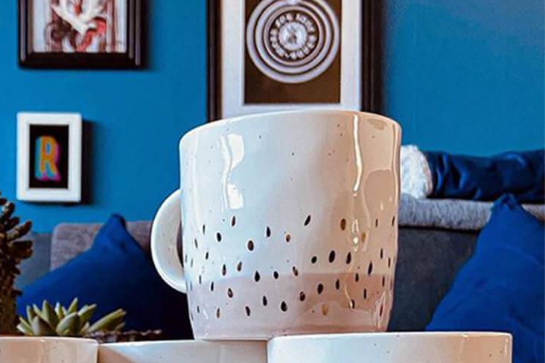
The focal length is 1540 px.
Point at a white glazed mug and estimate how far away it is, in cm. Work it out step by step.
Pixel: (284, 223)
Edges: (173, 286), (398, 154)
Size in pixels = sqrt((398 - 173)^2 + (286 - 154)^2) = 261 px
True size ≈ 10.3 cm
Distance = focal length * true size / size in pixels = 1540 * 10.3 / 261 = 60.8 cm
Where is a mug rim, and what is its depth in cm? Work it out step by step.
Pixel: (398, 335)
Edges: (269, 339), (510, 335)
Size in pixels = sqrt((510 - 269)^2 + (339 - 335)^2) = 241 px
True size ≈ 9.0 cm
Distance = focal length * true size / size in pixels = 1540 * 9.0 / 241 = 57.5 cm
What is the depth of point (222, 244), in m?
0.61
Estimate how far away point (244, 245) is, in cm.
60.7
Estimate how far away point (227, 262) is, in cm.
61.1
